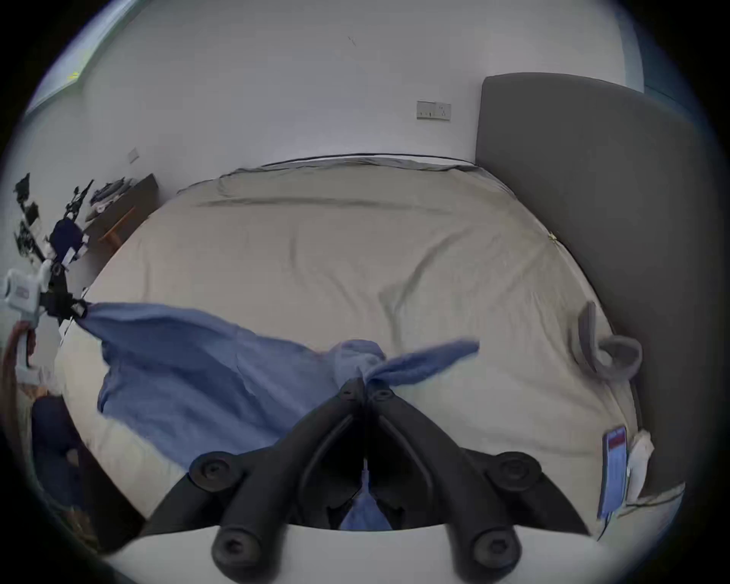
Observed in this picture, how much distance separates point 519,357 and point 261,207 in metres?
0.78

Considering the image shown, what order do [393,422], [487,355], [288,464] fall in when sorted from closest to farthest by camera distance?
[288,464]
[393,422]
[487,355]

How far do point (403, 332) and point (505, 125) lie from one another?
36.72 inches

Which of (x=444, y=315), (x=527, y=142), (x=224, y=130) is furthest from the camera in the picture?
(x=224, y=130)

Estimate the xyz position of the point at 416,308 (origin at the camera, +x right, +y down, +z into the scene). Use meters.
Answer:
(0.083, 0.026, 0.340)

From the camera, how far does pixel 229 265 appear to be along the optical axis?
1.444 ft

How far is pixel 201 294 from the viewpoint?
38.5 centimetres

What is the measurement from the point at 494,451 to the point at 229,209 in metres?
0.96

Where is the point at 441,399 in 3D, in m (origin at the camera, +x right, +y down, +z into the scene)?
(0.098, 0.136, 0.245)

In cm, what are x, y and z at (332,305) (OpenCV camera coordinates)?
(-5.3, 2.1, 35.0)

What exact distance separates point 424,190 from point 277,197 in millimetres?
499

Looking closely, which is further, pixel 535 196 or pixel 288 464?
pixel 535 196

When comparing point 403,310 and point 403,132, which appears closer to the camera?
point 403,310

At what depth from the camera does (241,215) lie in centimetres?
61.0

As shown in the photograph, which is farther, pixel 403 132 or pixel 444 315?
pixel 403 132

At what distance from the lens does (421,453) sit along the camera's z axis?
5.3 centimetres

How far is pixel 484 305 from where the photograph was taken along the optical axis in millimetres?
337

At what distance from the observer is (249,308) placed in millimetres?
355

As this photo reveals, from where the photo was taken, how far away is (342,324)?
32.6cm

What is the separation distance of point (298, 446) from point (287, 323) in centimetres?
29.3

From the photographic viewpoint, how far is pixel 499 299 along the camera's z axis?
0.34 meters

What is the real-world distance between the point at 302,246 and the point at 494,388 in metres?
0.45

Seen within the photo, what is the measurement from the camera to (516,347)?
0.28m
